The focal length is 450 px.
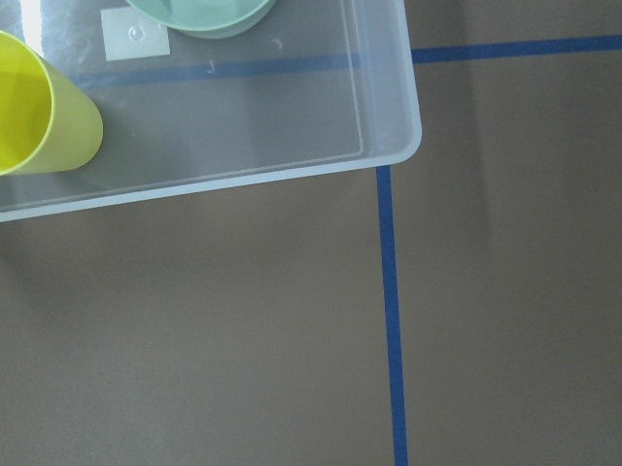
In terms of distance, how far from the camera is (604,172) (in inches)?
12.62

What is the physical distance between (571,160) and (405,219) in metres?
0.125

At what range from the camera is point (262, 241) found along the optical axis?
32.3 centimetres

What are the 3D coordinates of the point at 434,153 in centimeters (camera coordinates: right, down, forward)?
(8.7, -5.8, 31.9)

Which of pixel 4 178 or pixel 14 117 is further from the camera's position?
pixel 4 178

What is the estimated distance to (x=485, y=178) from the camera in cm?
32.1

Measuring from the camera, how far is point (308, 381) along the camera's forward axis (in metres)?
0.329

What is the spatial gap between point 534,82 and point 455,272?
0.144 meters

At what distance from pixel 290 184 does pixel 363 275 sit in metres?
0.083

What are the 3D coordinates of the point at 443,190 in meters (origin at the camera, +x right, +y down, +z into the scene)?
(0.094, -0.032, 0.321)

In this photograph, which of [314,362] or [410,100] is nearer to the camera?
[410,100]

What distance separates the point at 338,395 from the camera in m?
0.330

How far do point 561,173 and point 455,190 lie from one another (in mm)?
76

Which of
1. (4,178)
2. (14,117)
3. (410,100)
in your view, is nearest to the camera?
(410,100)

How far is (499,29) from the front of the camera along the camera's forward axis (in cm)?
31.4

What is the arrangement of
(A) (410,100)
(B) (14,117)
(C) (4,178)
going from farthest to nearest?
(C) (4,178) > (B) (14,117) > (A) (410,100)

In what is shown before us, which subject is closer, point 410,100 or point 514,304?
point 410,100

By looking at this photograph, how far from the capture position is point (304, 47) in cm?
31.4

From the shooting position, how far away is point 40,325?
0.326 m

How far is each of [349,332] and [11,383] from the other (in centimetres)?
25.0

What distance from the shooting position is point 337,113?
0.317 metres

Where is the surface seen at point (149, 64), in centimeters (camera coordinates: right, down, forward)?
(-11.3, -11.9, 31.4)

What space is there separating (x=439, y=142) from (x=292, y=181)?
108 mm
